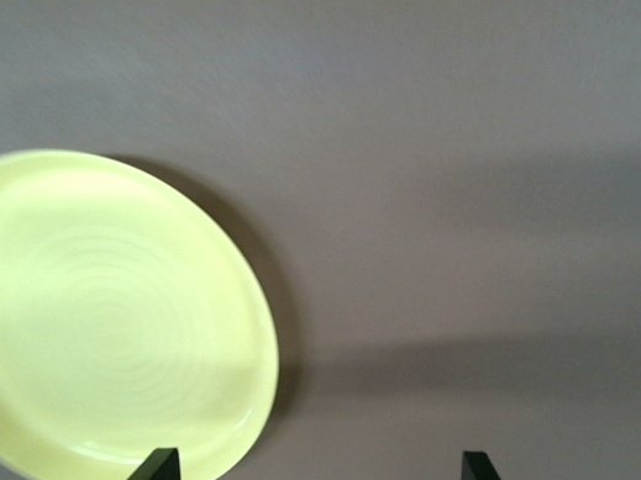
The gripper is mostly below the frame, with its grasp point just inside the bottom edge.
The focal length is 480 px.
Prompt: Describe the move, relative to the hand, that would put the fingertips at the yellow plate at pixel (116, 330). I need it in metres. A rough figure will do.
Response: 0.11 m left, 0.03 m up, 0.09 m forward

